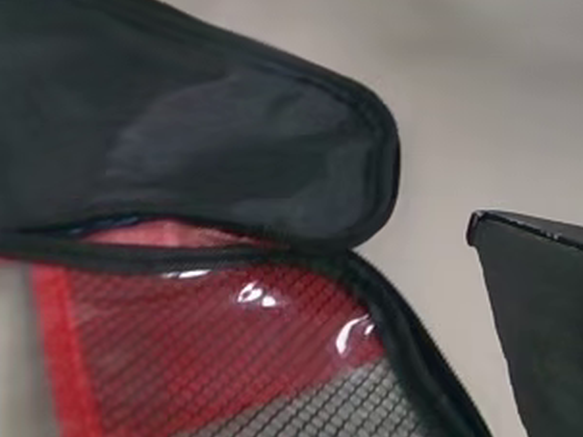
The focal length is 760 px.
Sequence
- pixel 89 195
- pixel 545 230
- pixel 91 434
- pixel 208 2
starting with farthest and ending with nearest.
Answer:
pixel 208 2, pixel 89 195, pixel 91 434, pixel 545 230

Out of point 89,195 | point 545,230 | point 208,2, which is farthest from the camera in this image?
point 208,2

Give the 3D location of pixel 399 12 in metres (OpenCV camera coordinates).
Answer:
(0.054, -0.105, 0.394)

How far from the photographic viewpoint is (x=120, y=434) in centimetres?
21.6

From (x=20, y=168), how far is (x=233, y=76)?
103 millimetres

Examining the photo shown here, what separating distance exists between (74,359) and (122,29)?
0.179m

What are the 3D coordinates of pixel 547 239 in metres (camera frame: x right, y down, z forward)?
(0.029, 0.002, 0.094)

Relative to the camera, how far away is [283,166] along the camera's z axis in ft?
0.968

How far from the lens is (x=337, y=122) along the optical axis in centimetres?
31.7

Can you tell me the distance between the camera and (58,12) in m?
0.355

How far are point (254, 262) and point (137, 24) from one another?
5.92 inches

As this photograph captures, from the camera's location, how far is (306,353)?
24.8 cm

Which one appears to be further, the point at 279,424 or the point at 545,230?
the point at 279,424

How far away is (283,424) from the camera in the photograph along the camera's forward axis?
23.0 centimetres

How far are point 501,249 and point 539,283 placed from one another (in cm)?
1.1

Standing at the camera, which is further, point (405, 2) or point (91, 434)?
point (405, 2)

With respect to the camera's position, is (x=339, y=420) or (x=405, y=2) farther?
(x=405, y=2)

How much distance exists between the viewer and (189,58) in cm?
33.8

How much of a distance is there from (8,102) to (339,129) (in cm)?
14.0

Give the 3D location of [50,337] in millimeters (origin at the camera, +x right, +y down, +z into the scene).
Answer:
(-76, 38, 235)

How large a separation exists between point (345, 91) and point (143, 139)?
0.091 meters

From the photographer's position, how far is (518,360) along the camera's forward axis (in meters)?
0.101

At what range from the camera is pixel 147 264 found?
257 mm
